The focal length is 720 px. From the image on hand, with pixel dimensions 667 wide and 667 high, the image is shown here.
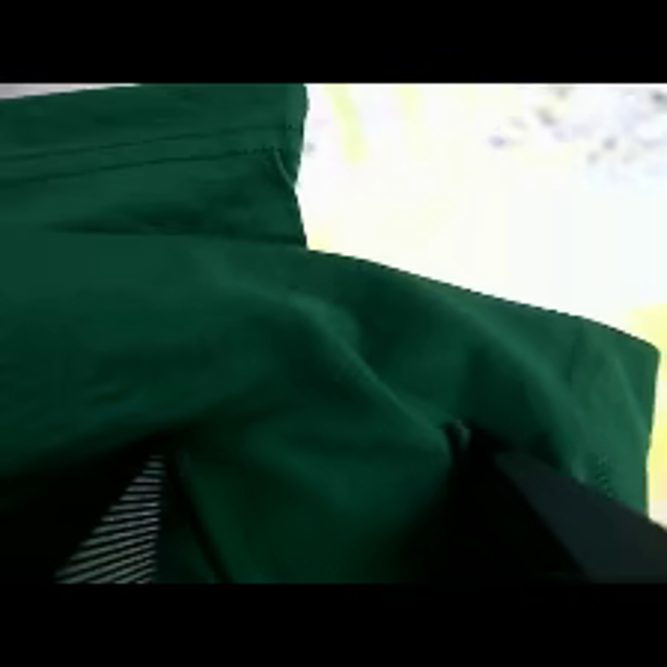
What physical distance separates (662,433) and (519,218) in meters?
0.070

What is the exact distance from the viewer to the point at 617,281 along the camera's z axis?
0.640 feet

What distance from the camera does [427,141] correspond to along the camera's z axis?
19.8 centimetres

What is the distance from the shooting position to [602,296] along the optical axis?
0.195 meters

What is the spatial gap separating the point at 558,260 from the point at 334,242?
61mm

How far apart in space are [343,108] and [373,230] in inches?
1.39

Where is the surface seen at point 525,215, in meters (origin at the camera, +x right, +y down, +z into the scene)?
(0.059, -0.036, 0.197)

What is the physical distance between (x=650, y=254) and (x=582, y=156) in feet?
0.109

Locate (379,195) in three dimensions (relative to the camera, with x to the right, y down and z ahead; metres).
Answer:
(0.019, -0.041, 0.196)

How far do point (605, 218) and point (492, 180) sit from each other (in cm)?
3.3

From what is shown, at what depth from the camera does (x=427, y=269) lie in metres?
0.195

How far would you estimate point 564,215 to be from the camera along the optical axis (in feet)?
0.647

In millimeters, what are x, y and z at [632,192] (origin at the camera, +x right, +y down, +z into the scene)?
(89, -42, 198)

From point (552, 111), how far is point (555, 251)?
0.134 ft

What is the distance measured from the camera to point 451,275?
0.638ft

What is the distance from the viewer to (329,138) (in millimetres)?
197

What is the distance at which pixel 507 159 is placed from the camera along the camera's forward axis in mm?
199

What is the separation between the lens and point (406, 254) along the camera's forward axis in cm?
19.5
